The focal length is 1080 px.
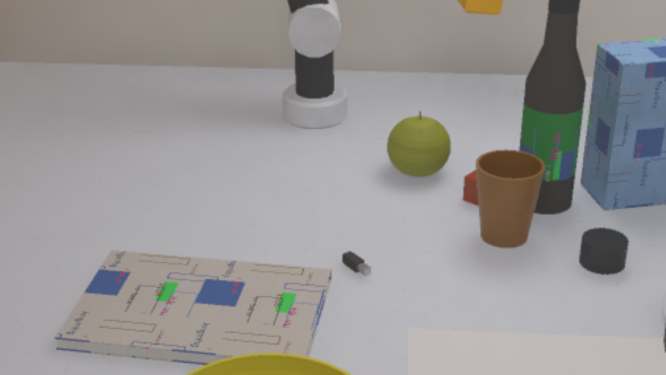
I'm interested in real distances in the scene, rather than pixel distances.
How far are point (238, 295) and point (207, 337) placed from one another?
0.229ft

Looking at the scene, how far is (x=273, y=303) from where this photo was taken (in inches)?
38.35

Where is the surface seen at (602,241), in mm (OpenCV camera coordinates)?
(257, 52, 1043)

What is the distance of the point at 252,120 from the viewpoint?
1.36 m

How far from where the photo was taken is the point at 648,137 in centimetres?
112.0

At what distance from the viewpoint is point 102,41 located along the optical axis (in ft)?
4.99

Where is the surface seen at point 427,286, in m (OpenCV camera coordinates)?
(0.089, 0.093, 1.023)

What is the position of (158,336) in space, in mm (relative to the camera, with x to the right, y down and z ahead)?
(-152, 129, 929)

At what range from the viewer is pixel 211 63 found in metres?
1.52

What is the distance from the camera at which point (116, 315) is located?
0.96m

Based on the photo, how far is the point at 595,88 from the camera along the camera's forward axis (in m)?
1.14

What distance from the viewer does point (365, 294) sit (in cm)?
101.0

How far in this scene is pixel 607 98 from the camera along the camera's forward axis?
3.667 ft
